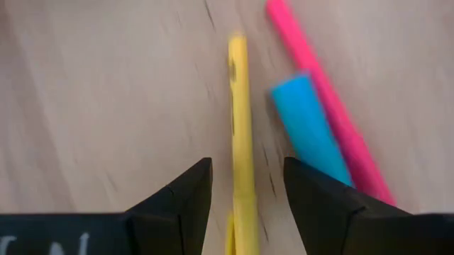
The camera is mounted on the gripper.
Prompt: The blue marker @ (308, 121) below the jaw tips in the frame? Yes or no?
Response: no

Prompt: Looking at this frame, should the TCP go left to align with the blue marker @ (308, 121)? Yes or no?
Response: no

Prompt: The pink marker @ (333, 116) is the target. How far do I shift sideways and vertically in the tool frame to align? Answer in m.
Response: 0.039 meters right, 0.025 meters up

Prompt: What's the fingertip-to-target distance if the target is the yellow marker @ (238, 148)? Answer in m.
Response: about 0.013 meters

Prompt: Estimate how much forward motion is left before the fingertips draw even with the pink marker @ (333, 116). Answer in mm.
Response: about 5 millimeters

